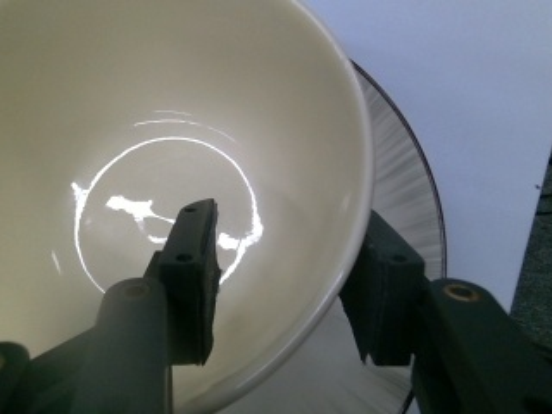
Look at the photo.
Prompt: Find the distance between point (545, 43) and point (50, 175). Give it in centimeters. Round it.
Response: I get 23 cm.

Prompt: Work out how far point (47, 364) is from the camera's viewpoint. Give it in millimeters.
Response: Close to 57 mm.

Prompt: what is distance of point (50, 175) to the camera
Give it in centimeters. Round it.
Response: Roughly 14 cm from the viewpoint.

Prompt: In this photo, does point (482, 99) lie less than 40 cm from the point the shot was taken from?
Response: Yes

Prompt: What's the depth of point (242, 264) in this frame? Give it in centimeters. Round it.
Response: 14 cm, roughly.

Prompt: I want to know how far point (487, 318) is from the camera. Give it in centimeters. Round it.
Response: Close to 6 cm.

